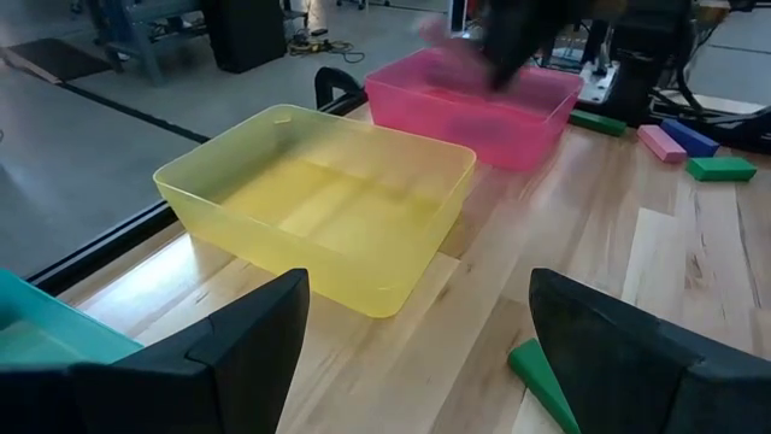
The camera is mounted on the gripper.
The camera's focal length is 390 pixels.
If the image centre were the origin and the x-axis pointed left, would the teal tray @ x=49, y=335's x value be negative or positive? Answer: positive
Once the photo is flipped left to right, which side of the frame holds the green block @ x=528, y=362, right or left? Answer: left
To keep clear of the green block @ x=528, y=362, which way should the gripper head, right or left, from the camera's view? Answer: left
